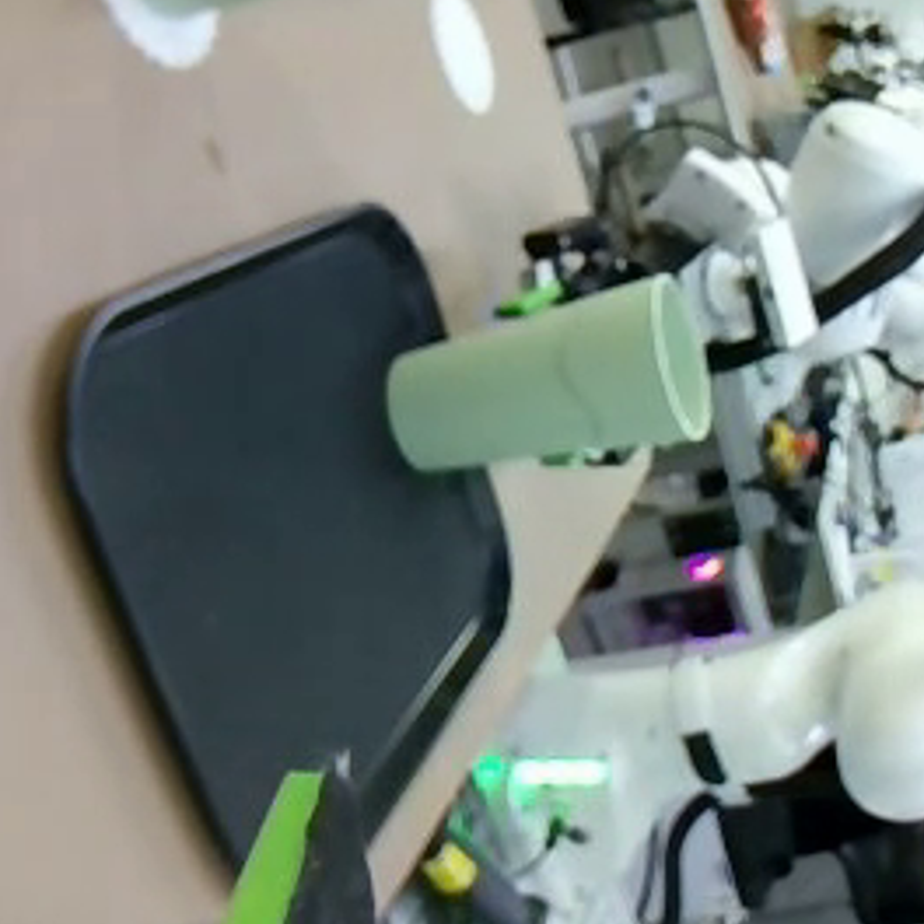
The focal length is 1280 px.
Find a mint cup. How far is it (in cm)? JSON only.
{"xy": [600, 372], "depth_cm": 63.4}
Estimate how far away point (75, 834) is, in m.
0.391
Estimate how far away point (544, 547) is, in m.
0.859
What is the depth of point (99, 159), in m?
0.486
